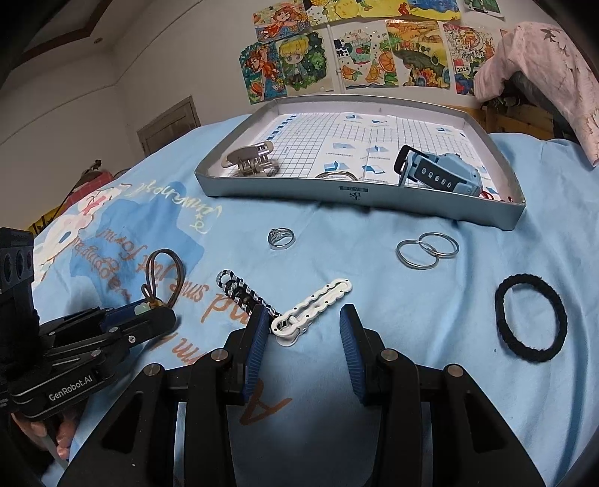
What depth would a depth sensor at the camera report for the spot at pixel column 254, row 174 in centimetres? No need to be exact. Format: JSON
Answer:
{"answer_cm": 23}
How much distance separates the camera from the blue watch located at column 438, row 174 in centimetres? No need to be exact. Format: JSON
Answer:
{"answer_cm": 14}
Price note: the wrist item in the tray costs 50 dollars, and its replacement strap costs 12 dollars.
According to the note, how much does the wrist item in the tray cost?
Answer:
50 dollars
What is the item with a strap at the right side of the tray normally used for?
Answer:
It is worn on the wrist to tell the time.
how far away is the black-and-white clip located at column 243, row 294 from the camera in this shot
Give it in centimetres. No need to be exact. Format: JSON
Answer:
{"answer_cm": 13}
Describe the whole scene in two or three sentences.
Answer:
Small accessories such as hair clips, rings and a black hair tie are spread over a light blue printed cloth, with black gripper jaws in the foreground. Behind them is a shallow tray holding a watch and a claw clip. Colourful pictures hang on the pale wall at the back.
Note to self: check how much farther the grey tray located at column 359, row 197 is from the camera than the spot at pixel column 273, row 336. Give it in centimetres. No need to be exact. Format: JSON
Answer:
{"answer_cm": 7}
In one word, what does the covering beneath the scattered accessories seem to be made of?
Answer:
Fabric
